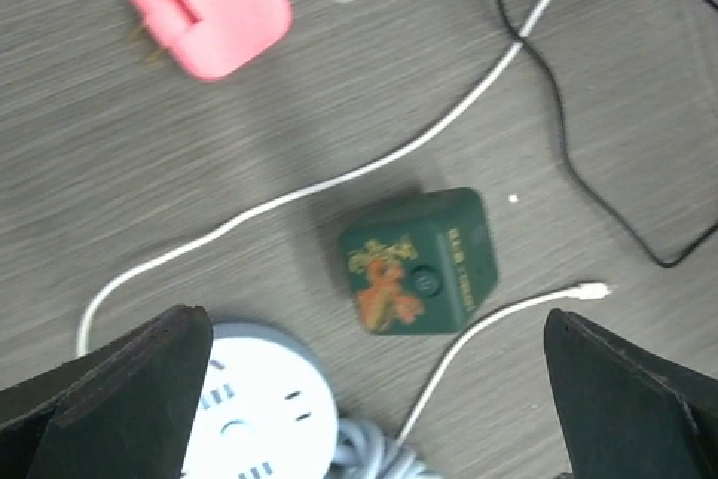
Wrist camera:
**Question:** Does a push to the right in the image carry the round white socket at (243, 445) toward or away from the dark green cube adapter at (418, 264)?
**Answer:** toward

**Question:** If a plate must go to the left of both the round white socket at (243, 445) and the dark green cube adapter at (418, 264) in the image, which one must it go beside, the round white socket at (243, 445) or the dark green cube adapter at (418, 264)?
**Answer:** the round white socket

